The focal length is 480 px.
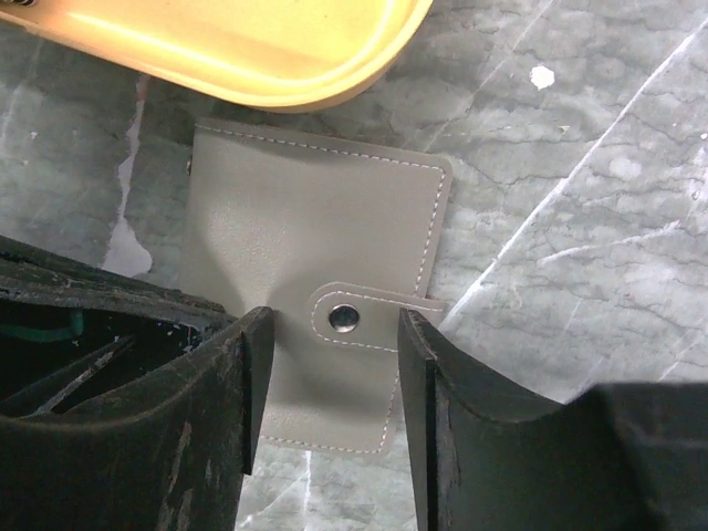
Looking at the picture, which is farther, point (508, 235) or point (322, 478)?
point (322, 478)

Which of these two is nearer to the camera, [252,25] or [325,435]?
[252,25]

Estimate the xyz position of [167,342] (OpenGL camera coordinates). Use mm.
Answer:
(-52, -21, -133)

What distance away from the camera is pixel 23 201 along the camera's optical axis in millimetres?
158

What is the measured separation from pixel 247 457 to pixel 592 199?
12.9cm

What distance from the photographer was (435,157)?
151 mm

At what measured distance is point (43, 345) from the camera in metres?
0.106

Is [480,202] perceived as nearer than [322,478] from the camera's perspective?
Yes

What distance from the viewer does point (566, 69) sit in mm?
145

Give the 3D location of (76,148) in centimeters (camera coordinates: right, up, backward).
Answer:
(-8.9, 3.8, -15.3)

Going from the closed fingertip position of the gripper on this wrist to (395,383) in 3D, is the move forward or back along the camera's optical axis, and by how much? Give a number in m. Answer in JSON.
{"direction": "forward", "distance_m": 0.018}

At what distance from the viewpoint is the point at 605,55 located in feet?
0.474

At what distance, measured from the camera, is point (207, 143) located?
0.470ft

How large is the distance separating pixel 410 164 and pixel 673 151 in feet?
0.275

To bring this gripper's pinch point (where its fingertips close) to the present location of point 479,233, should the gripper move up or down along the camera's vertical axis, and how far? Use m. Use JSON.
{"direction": "up", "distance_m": 0.028}

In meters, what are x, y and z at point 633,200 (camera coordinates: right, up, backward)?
(0.091, 0.021, -0.155)

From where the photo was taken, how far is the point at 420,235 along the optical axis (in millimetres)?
153

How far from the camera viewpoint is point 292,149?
145 mm

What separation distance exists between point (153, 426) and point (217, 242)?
0.307ft

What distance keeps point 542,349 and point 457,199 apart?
2.41 inches

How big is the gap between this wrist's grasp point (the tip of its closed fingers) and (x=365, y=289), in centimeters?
1.6

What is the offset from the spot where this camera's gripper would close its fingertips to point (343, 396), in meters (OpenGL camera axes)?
(0.002, -0.028, -0.020)

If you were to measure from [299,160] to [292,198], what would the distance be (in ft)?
0.038

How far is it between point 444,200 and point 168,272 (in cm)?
9.5

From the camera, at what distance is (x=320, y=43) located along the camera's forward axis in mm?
140
